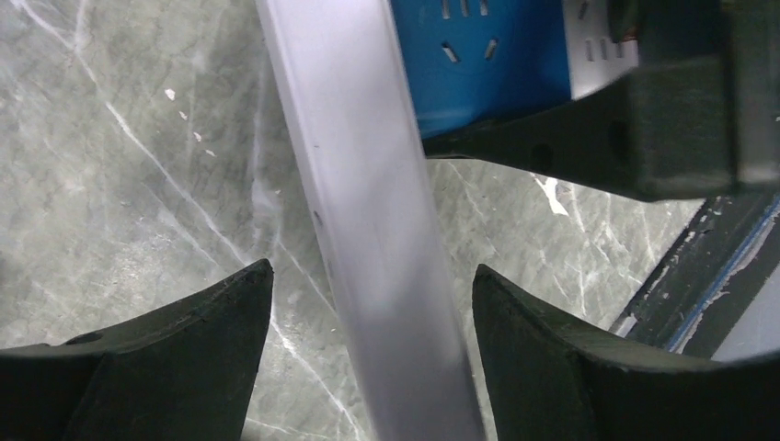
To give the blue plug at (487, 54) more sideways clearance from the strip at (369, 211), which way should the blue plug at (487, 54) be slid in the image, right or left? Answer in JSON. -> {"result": "right"}
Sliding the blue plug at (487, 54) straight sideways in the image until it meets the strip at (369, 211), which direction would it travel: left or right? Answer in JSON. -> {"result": "left"}
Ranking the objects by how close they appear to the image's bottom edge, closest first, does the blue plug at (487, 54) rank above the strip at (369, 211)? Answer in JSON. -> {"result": "no"}
